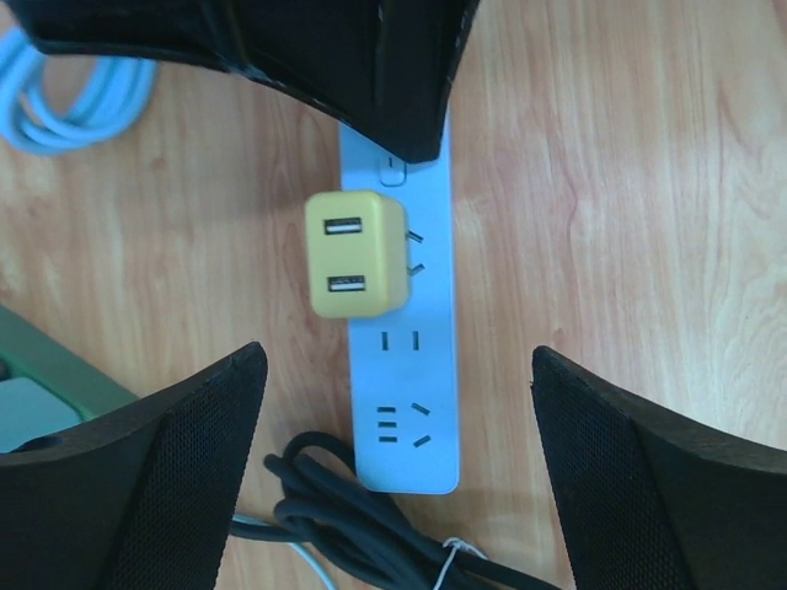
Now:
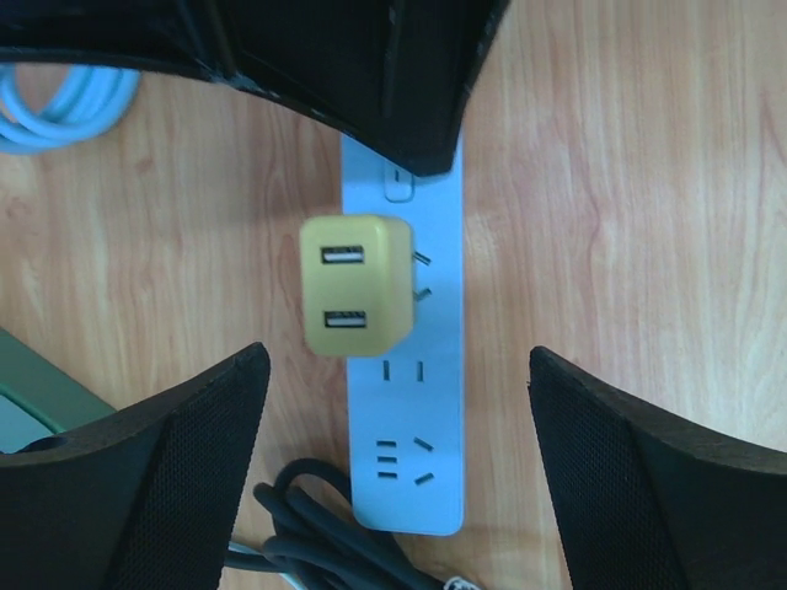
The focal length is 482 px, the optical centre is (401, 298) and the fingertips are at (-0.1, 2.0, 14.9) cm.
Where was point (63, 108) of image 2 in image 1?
[85, 112]
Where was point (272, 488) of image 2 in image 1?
[280, 458]
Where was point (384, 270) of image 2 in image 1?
[381, 240]
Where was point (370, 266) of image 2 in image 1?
[368, 235]
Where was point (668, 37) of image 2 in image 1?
[632, 34]
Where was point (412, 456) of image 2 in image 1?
[410, 420]
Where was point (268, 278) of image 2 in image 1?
[274, 264]
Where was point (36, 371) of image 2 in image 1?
[58, 359]
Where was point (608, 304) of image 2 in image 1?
[587, 277]
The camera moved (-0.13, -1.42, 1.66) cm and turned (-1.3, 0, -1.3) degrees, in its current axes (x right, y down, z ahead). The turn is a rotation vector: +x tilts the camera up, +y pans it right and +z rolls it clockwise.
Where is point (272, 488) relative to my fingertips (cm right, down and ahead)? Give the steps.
Same point in image 1: (280, 458)
Lens distortion: small
Corrected for the turn = (280, 458) rotated by (1.3, 0, 1.3) degrees = (277, 443)
Disparity in y = 443 - 488 = -45 px
Pixels from centre = 443 - 298 = 145 px
Depth = (focal length * move down - pixels from centre * move ahead) / disparity = (482 * (-1.42) - 145 * 1.66) / (-45) = (-684.44 - 240.7) / (-45) = -925.14 / (-45) = 20.6 cm
Right of the camera = (x - centre x) * depth / focal length = (272 - 401) * 20.6 / 482 = -5.5 cm
Down from the camera = (y - centre y) * depth / focal length = (488 - 298) * 20.6 / 482 = 8.1 cm
From the fingertips = (right, down, depth) - fingertips = (-5.5, 8.1, 20.6) - (-0.1, 2.0, 14.9) = (-5.4, 6.1, 5.7) cm
Would the fingertips close on that exact spot? no
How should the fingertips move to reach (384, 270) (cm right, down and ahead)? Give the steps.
Same point in image 1: (381, 240)
Lens distortion: small
Corrected for the turn = (381, 240) rotated by (1.3, 0, 1.3) degrees = (382, 228)
Disparity in y = 228 - 270 = -42 px
Pixels from centre = 228 - 298 = -70 px
Depth = (focal length * move down - pixels from centre * move ahead) / disparity = (482 * (-1.42) - (-70) * 1.66) / (-42) = (-684.44 - (-116.2)) / (-42) = -568.24 / (-42) = 13.5 cm
Right of the camera = (x - centre x) * depth / focal length = (384 - 401) * 13.5 / 482 = -0.5 cm
Down from the camera = (y - centre y) * depth / focal length = (270 - 298) * 13.5 / 482 = -0.8 cm
From the fingertips = (right, down, depth) - fingertips = (-0.5, -0.8, 13.5) - (-0.1, 2.0, 14.9) = (-0.4, -2.8, -1.4) cm
Would the fingertips close on that exact spot? no
